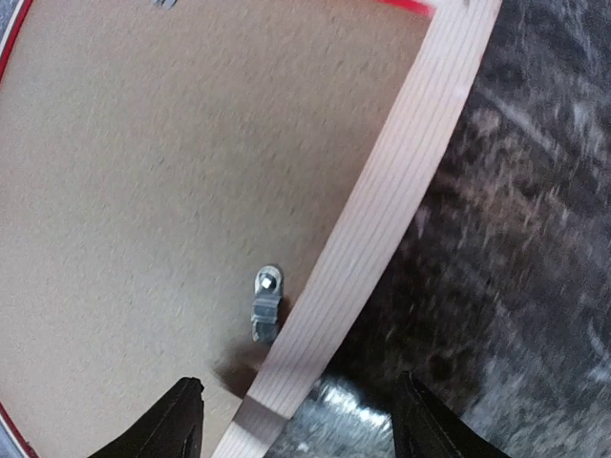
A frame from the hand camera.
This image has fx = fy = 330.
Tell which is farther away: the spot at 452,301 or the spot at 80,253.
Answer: the spot at 80,253
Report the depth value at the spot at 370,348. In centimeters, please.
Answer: 9.9 centimeters
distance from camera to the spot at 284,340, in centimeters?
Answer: 10.2 centimeters
